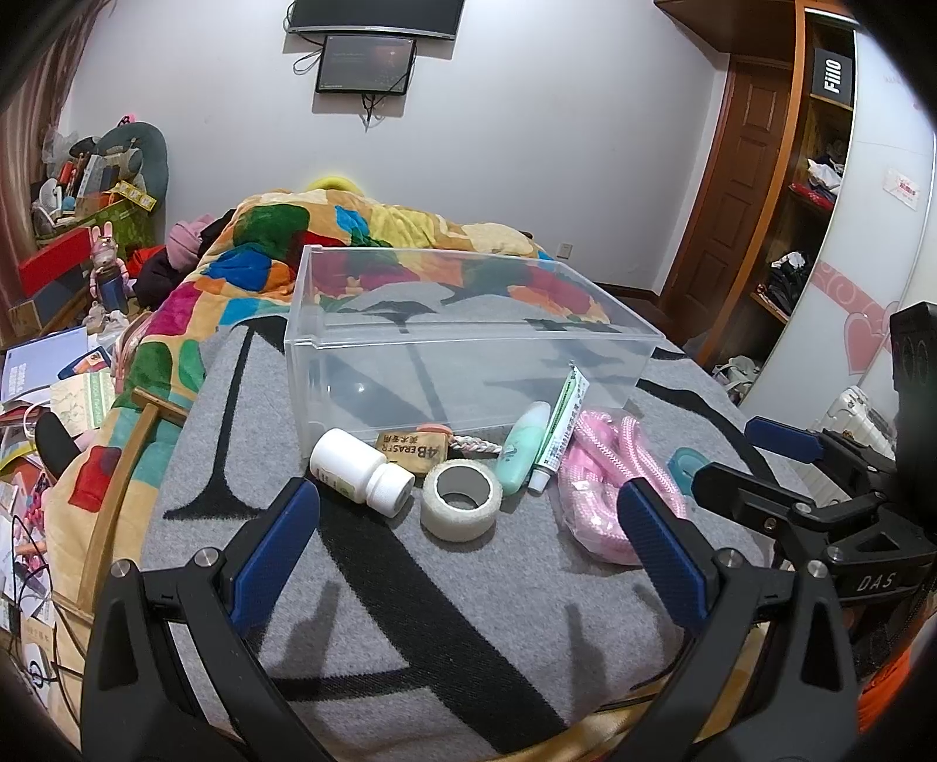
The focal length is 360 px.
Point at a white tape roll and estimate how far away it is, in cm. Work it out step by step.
Pixel: (473, 480)
Edge pixels: (421, 497), (500, 504)
Apparent size = √((500 − 421)² + (504 − 497)²) = 79 px
Real size ≈ 3.7 cm
Depth = focal length × real size / apparent size = 360 × 3.7 / 79 = 16.9 cm
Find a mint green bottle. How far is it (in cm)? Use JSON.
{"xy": [522, 445], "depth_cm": 19.6}
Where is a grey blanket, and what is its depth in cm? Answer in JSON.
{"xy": [404, 644], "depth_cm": 11.7}
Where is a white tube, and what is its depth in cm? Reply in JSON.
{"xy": [567, 408], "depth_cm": 21.1}
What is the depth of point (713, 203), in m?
1.672
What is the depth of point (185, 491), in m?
0.146
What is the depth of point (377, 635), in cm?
11.8
